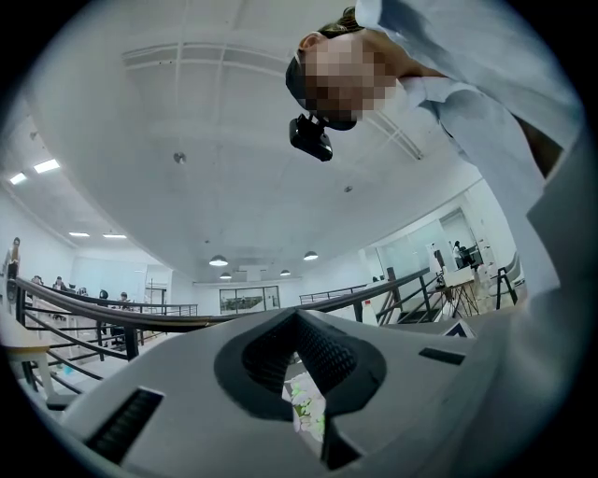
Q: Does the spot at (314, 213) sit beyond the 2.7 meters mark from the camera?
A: yes
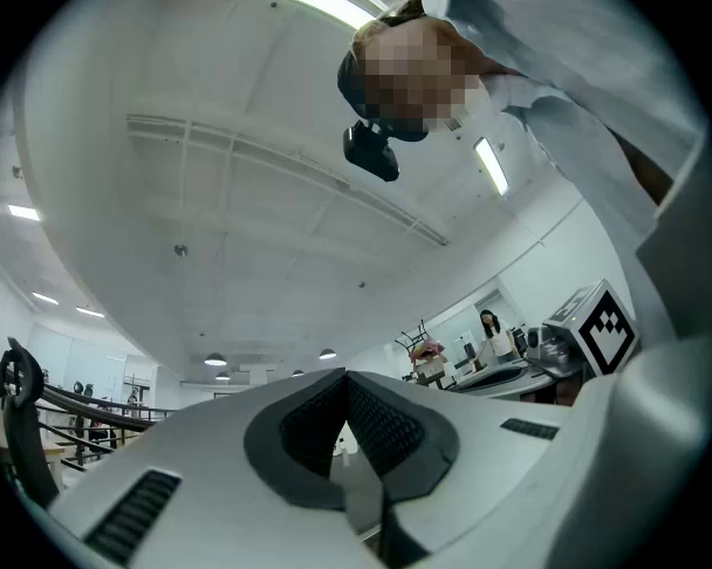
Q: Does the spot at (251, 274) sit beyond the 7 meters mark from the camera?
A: no
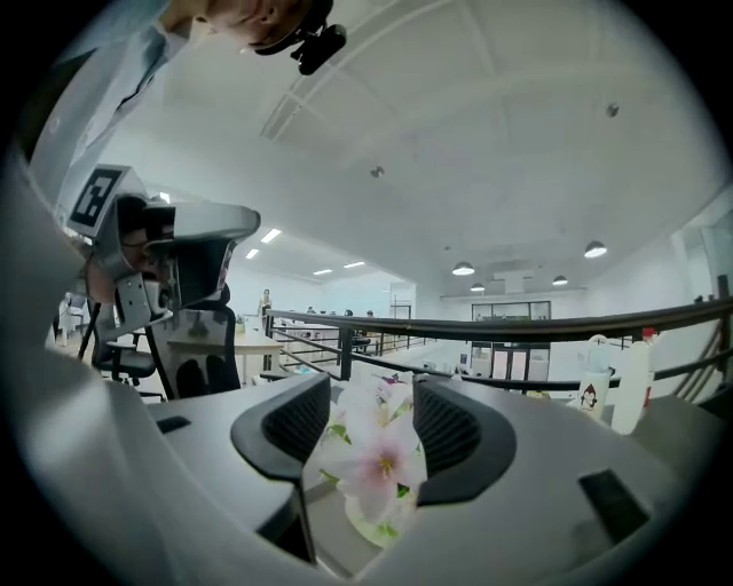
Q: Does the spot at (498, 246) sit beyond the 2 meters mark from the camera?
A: yes
